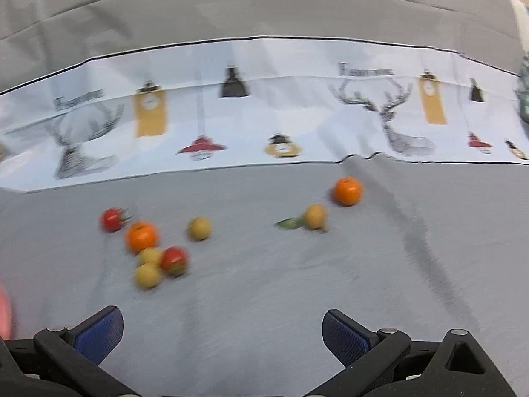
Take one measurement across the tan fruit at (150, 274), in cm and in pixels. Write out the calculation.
True size ≈ 3.0 cm
Opposite edges: (135, 282), (160, 270)
Size in pixels = sqrt((160 - 135)^2 + (282 - 270)^2) = 28 px
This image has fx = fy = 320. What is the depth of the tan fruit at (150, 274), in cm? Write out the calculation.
Depth = focal length * true size / size in pixels = 320 * 3.0 / 28 = 34.3 cm
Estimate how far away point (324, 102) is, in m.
0.58
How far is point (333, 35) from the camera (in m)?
0.55
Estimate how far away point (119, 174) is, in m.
0.51
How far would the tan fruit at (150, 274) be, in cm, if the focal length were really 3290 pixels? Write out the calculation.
Depth = focal length * true size / size in pixels = 3290 * 3.0 / 28 = 352.5 cm
